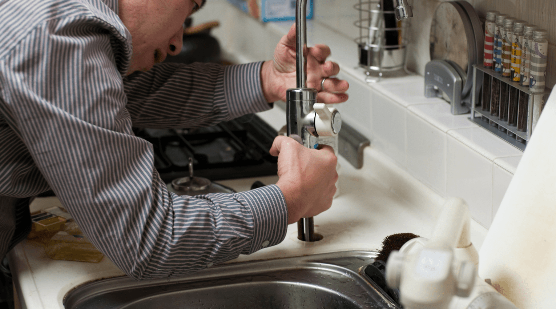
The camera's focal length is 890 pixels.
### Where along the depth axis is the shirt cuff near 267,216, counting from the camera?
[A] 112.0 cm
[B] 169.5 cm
[A]

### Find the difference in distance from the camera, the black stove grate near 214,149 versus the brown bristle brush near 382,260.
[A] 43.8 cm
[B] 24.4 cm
[A]

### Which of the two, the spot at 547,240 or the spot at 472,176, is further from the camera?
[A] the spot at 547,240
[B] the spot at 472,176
[B]

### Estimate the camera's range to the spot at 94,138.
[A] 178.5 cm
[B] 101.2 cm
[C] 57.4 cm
[B]

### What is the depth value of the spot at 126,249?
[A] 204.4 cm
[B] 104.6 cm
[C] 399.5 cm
[B]

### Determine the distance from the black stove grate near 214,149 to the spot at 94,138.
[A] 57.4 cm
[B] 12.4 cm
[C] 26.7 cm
[A]

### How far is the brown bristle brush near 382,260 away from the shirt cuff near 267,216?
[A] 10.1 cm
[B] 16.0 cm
[B]

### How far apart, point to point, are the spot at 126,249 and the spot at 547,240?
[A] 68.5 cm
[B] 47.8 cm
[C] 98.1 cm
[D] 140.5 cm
[B]

